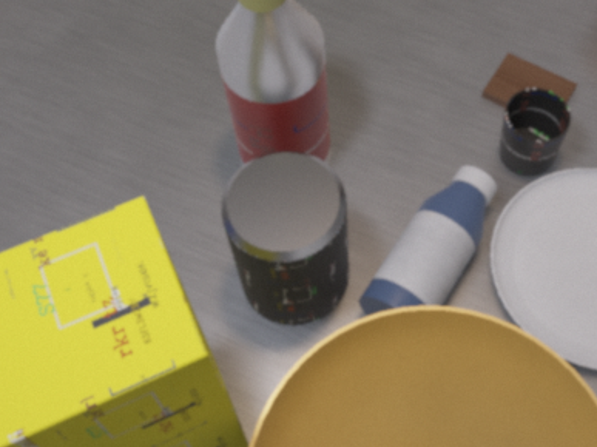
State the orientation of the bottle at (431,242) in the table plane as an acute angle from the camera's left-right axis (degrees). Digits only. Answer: 56
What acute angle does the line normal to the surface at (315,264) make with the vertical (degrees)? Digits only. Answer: 90
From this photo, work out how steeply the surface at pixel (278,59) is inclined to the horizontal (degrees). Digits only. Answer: 61
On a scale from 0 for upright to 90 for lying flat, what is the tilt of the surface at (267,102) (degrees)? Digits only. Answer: 0
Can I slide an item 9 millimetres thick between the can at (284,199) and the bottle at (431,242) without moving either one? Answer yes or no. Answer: Yes.
